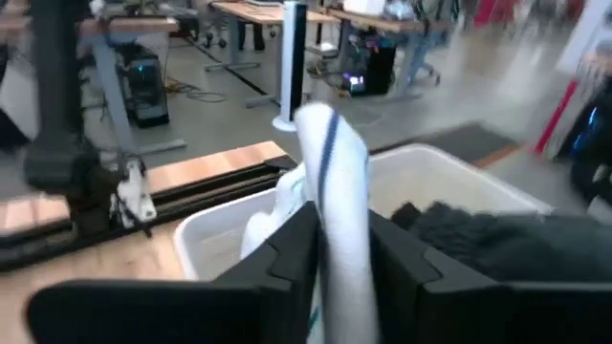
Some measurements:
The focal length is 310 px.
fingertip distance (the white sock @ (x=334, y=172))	1 inch
